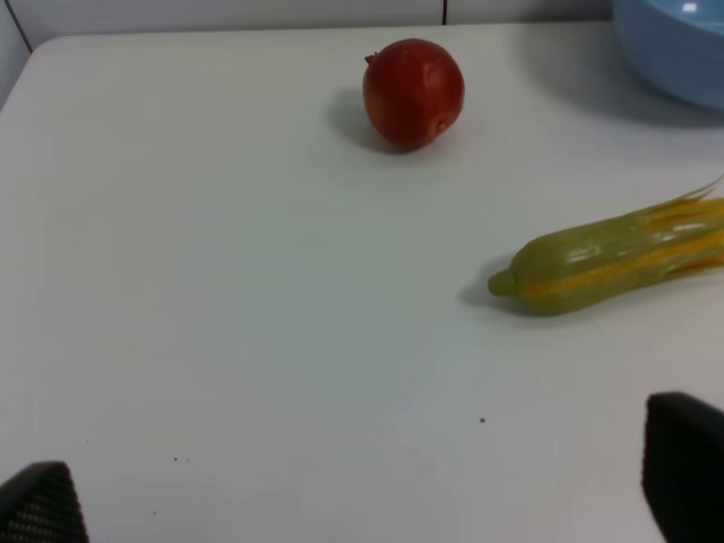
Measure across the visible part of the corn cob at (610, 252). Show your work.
Physical size ≈ 3.9 cm
Opposite edges: (600, 221), (623, 291)
Size in the image = √((623 - 600)² + (291 - 221)²) = 74 px
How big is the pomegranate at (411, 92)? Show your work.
Physical size ≈ 6.6 cm
Opposite edges: (367, 114), (458, 69)
Size in the image = √((458 - 367)² + (114 - 69)²) = 102 px
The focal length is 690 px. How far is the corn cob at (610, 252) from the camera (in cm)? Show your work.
Depth = focal length · physical size / size in the image = 690 · 3.9 / 74 = 36.4 cm
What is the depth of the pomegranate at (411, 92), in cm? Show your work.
Depth = focal length · physical size / size in the image = 690 · 6.6 / 102 = 44.6 cm
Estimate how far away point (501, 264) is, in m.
0.41
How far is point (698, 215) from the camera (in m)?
0.37
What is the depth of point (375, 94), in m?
0.45
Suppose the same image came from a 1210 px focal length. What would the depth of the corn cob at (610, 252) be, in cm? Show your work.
Depth = focal length · physical size / size in the image = 1210 · 3.9 / 74 = 63.8 cm
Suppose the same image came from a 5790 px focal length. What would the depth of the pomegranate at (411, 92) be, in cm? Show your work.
Depth = focal length · physical size / size in the image = 5790 · 6.6 / 102 = 374.6 cm
